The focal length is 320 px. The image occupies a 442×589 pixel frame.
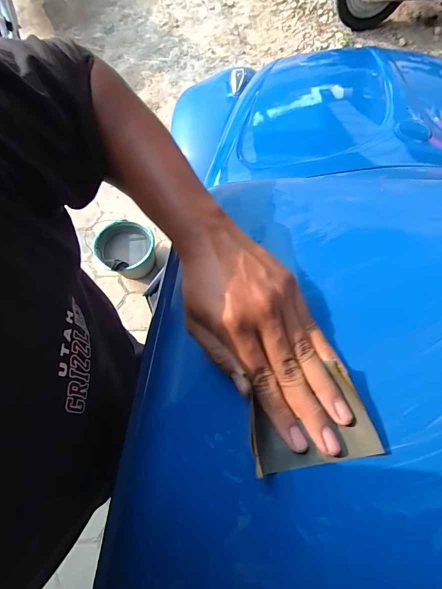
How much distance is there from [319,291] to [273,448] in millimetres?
149

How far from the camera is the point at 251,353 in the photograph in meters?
0.262

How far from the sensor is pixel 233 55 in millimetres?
2348

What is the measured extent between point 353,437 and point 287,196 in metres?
0.285

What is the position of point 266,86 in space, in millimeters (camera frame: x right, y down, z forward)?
(173, -796, 1243)

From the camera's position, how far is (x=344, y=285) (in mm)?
316

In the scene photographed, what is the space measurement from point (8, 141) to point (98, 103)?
0.401 ft

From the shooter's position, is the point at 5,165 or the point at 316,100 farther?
the point at 316,100

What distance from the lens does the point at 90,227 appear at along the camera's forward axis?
1.843 metres

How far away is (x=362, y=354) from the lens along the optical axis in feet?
0.921

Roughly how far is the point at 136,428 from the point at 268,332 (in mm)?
194

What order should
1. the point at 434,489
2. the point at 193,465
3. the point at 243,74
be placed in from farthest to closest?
the point at 243,74 → the point at 193,465 → the point at 434,489

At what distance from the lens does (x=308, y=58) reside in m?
1.303

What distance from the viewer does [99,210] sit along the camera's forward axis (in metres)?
1.874

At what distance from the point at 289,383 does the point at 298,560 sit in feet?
0.394

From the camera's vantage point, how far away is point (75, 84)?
0.310 m

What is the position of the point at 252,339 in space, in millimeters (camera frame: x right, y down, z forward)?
(26, 36, 261)

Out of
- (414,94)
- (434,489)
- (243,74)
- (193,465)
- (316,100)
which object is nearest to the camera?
(434,489)

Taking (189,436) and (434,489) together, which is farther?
(189,436)

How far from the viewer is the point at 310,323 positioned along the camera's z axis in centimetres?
28.5

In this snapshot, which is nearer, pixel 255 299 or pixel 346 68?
pixel 255 299

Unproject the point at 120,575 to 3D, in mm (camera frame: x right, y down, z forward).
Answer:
(-87, 242, 280)

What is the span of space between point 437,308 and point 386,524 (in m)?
0.180
